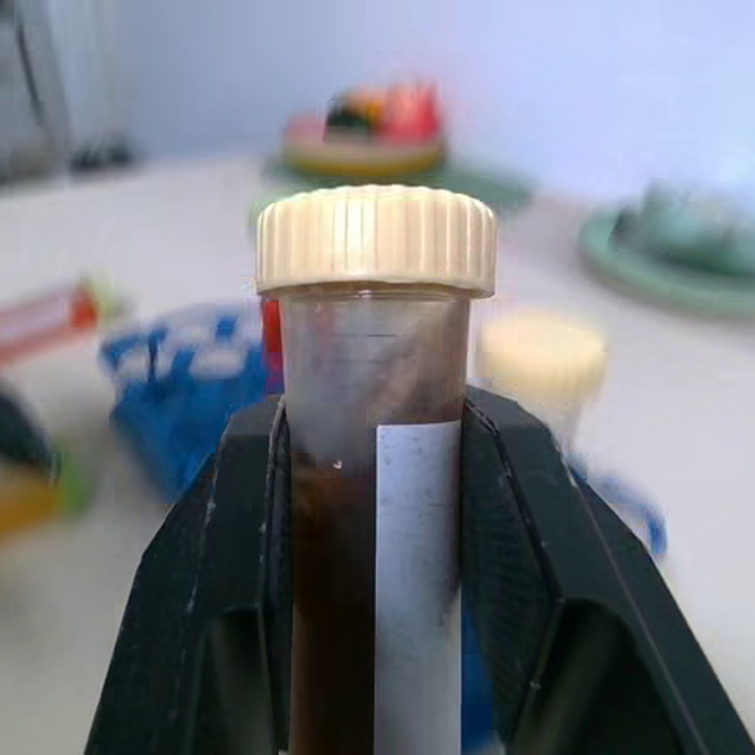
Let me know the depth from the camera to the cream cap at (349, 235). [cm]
~7.5 centimetres.
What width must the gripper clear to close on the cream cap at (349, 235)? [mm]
~12 millimetres.
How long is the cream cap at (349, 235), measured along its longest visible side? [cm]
~3.2 centimetres.
